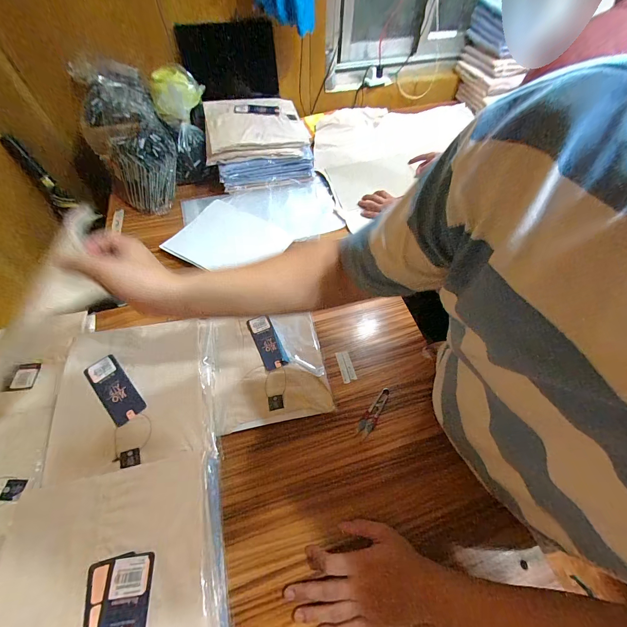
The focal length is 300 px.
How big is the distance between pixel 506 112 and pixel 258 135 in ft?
2.26

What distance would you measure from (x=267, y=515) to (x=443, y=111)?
135.6 cm

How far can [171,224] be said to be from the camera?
790mm

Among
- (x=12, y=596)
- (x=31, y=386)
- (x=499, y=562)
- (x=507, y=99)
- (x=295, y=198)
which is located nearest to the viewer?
(x=507, y=99)

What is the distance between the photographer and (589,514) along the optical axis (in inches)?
8.97

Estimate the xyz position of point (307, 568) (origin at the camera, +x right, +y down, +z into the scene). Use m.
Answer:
(-0.008, 0.354, 0.415)

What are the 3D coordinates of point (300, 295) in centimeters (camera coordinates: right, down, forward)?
(-1.7, -2.4, 40.0)

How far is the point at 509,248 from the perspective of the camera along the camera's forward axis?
213 millimetres

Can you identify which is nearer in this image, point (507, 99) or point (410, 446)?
point (507, 99)

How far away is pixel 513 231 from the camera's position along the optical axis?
0.21 metres

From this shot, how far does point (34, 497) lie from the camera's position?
35.4cm

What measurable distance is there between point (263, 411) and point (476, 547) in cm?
37.2

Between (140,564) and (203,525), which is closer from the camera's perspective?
(140,564)

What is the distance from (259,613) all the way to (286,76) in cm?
149.8

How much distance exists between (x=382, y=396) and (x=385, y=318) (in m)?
0.17

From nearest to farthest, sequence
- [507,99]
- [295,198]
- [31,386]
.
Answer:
[507,99] → [31,386] → [295,198]

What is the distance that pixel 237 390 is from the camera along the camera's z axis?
0.52m

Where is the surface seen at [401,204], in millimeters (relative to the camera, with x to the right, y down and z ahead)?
(93, -115, 315)

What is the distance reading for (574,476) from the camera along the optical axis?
236mm

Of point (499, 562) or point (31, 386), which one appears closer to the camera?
point (499, 562)

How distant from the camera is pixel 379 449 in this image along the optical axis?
503 millimetres

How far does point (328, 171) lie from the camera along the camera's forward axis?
889 millimetres

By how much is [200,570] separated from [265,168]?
811 millimetres
